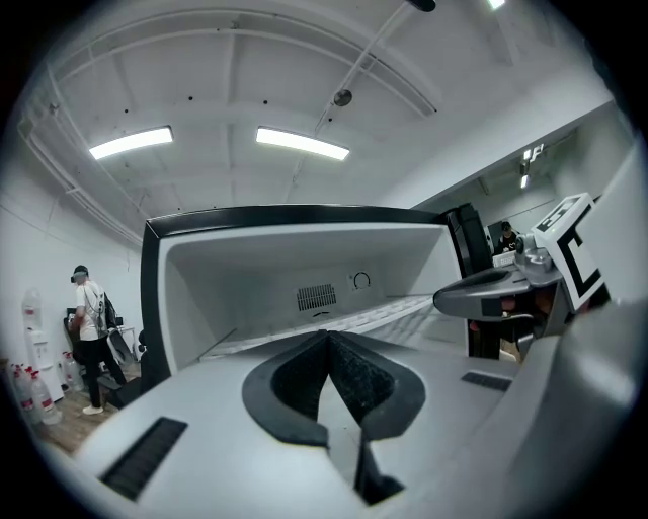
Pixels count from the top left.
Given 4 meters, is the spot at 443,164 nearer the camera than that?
yes
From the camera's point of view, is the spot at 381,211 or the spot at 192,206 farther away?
spot at 192,206
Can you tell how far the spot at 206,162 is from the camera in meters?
2.24
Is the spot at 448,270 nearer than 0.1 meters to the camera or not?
no
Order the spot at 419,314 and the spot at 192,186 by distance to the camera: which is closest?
spot at 419,314
